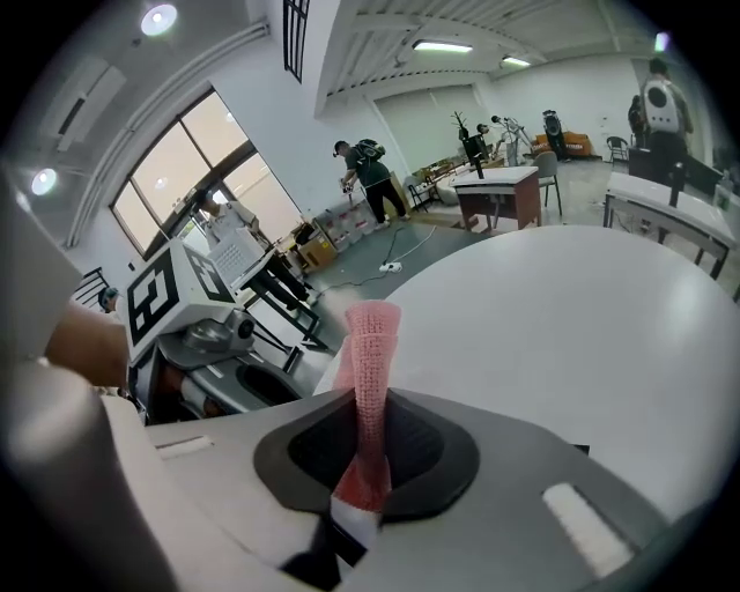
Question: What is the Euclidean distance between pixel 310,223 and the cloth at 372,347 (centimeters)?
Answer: 313.6 centimeters

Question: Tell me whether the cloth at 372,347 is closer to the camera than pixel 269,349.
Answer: yes

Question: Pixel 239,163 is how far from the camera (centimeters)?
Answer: 242.0 centimeters

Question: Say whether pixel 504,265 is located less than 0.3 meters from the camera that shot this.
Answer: yes

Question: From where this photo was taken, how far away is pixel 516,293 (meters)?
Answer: 0.138 meters

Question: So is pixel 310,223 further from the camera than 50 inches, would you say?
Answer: yes

